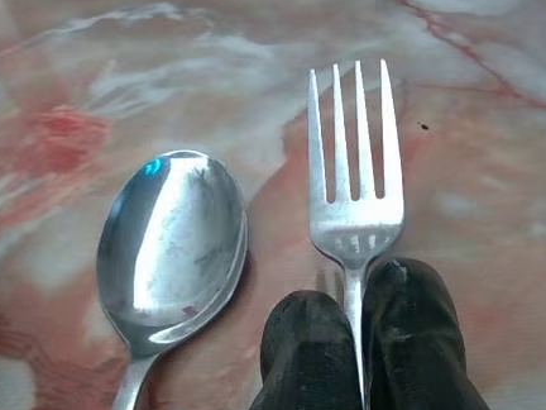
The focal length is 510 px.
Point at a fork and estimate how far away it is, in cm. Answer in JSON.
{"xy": [353, 230], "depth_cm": 12.6}
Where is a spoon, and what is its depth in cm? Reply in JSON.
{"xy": [172, 246], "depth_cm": 12.5}
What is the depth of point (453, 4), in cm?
24.6
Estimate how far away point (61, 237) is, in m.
0.154
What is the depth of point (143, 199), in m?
0.130
